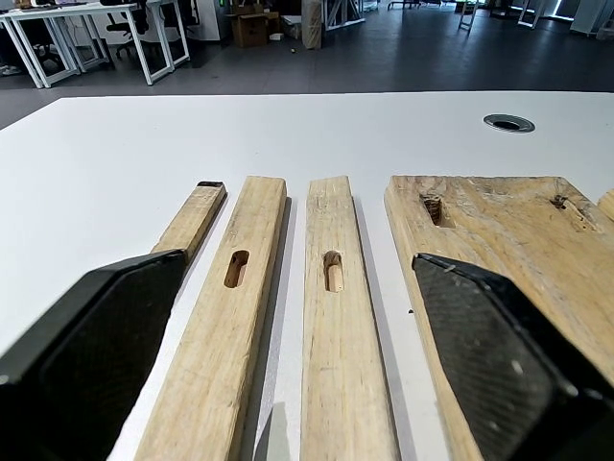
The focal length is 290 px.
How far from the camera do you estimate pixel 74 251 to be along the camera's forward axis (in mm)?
219

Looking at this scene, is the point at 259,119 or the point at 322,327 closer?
the point at 322,327

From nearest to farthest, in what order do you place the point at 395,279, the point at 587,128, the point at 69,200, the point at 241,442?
the point at 241,442 → the point at 395,279 → the point at 69,200 → the point at 587,128

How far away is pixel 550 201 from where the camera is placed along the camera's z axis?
208 mm

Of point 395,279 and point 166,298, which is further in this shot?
point 395,279

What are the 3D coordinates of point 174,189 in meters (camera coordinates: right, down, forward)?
(-0.128, -0.055, 0.277)

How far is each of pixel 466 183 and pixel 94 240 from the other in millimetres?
292

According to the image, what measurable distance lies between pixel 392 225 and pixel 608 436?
184 mm

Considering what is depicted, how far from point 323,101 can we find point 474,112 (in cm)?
21.2

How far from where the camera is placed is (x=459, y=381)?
69 mm

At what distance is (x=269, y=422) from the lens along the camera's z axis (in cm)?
13.0

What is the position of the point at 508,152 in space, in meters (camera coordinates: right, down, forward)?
(0.217, -0.103, 0.316)

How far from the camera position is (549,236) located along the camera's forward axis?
181 mm

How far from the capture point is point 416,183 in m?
0.229

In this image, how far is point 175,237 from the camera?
207 mm

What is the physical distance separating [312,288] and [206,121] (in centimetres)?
34.1

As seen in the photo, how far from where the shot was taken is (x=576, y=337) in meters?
0.132

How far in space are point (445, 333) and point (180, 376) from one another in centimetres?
10.5

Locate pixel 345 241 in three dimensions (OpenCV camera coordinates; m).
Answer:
(0.024, -0.004, 0.187)

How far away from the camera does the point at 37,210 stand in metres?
0.259

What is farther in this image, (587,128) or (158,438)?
(587,128)

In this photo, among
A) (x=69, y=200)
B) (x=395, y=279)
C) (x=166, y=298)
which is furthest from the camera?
(x=69, y=200)

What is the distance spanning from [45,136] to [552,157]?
0.607 meters
